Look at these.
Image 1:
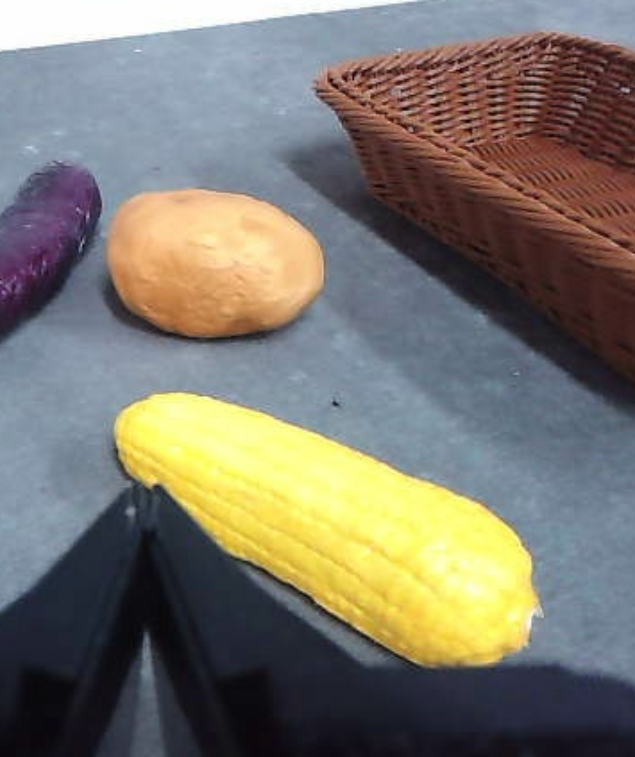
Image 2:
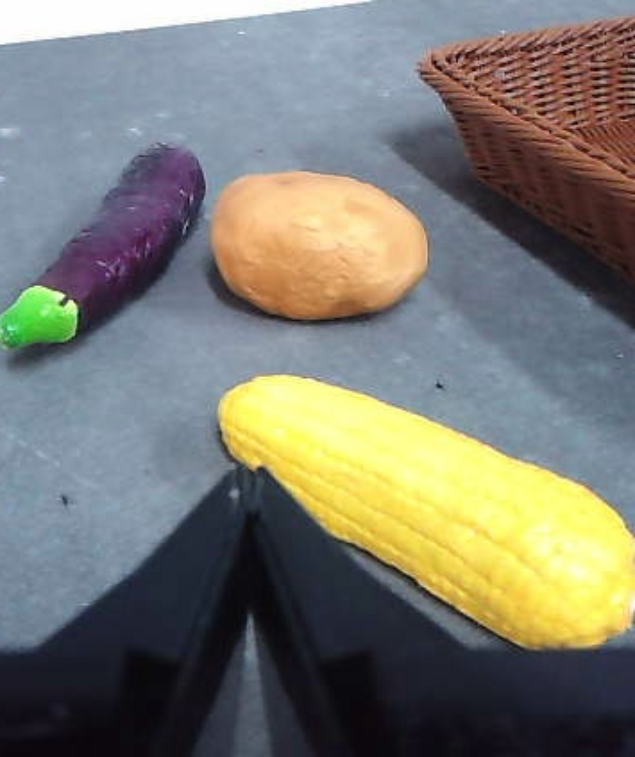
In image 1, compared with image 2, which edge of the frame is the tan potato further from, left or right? Right
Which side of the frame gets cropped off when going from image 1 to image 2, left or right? Right
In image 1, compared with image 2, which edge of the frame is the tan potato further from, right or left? Right
